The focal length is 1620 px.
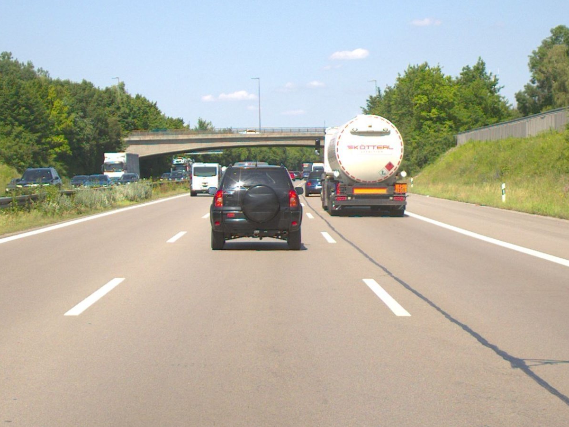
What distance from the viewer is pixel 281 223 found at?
29.8m

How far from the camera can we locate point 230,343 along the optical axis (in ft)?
47.2

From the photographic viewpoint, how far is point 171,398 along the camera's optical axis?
1085cm

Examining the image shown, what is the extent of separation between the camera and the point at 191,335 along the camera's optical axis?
15009mm

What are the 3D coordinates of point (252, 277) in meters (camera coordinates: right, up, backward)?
(-0.46, -0.91, -23.07)

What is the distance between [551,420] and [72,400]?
3122 millimetres

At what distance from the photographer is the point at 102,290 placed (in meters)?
20.5

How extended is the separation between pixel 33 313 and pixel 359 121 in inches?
1420

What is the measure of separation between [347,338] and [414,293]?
18.9ft

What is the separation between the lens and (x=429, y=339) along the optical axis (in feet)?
48.8

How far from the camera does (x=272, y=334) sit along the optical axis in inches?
595

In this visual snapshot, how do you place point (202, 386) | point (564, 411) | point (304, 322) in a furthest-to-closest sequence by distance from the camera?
point (304, 322) > point (202, 386) > point (564, 411)

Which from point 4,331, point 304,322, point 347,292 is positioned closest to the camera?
point 4,331

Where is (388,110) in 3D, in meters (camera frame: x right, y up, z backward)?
(3.41, 3.36, -53.15)

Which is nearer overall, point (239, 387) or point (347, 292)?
point (239, 387)

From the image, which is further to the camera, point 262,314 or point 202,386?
point 262,314

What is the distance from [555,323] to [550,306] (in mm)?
2048

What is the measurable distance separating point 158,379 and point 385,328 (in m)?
4.34

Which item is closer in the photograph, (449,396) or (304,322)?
(449,396)

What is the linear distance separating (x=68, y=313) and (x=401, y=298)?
423cm

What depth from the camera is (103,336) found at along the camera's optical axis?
48.7 ft

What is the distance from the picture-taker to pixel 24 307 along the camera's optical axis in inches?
705

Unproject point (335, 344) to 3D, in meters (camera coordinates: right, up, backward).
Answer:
(0.45, -1.15, -14.34)
